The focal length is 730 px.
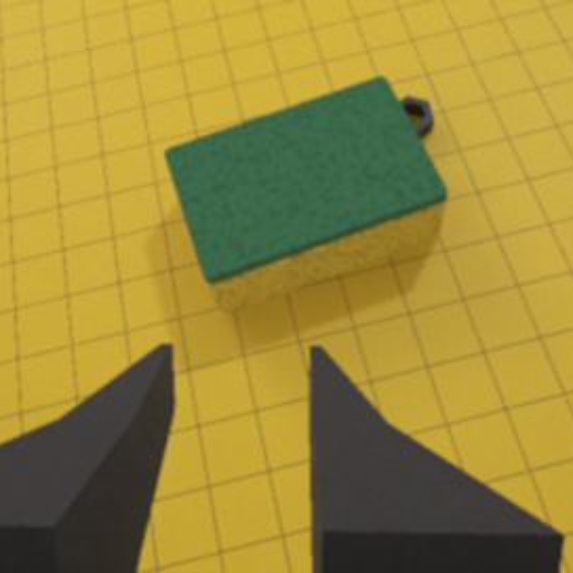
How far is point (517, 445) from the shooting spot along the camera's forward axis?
292 millimetres

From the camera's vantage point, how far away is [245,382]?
312 millimetres

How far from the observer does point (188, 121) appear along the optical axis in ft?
1.211

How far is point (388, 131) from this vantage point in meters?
0.309

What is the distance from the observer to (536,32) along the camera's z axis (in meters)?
0.372

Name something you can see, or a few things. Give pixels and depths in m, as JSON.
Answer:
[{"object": "nut", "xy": [422, 112], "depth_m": 0.351}, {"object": "sponge", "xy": [306, 192], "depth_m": 0.301}]

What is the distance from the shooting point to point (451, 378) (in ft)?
1.000

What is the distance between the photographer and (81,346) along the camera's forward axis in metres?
0.325
